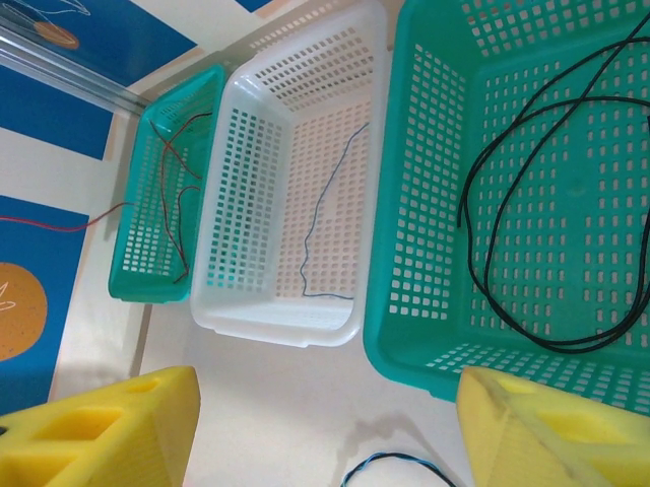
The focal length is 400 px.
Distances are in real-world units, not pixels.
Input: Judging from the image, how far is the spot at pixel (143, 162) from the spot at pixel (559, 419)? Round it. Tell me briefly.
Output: 30 inches
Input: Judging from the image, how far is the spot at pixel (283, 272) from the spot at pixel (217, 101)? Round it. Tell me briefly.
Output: 10 inches
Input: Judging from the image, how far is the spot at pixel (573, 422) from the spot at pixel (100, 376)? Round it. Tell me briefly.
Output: 34 inches
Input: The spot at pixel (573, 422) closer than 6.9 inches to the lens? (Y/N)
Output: Y
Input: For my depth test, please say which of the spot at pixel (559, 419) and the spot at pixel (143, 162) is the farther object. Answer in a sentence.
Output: My answer is the spot at pixel (143, 162).
